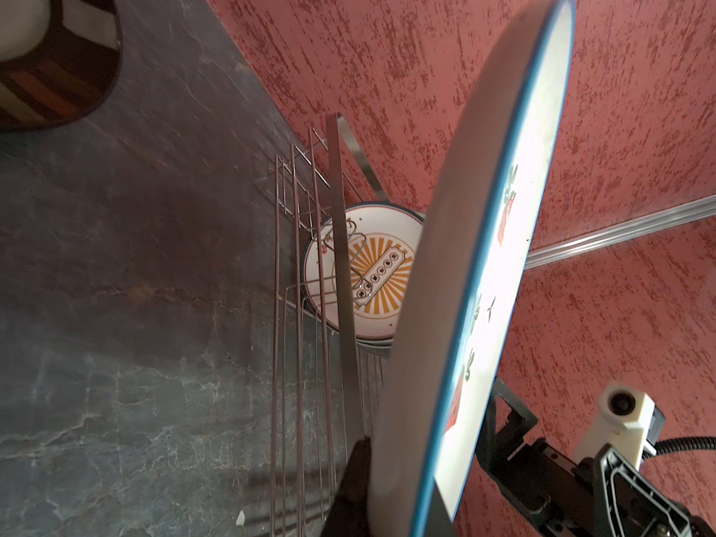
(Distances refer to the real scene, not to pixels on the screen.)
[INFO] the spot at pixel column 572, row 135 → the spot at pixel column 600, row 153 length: 3.8 inches
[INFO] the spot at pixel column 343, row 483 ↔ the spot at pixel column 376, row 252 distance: 13.8 inches
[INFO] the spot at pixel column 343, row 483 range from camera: 3.0 inches
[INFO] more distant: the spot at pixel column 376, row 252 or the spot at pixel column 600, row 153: the spot at pixel column 600, row 153
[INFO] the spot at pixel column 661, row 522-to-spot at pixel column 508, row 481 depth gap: 3.3 inches
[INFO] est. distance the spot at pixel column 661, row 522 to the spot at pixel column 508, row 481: 4.1 inches
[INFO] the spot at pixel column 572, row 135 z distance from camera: 22.8 inches
